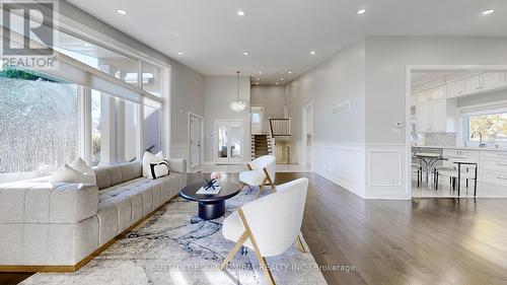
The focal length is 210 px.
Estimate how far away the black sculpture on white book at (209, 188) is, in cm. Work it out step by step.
Endpoints: (198, 189), (221, 189)
True size ≈ 34.0 cm
Apparent size = 221 − 198 = 23 px
Distance from the camera = focal length × true size ÷ apparent size = 210 × 34.0 ÷ 23 = 310.4 cm
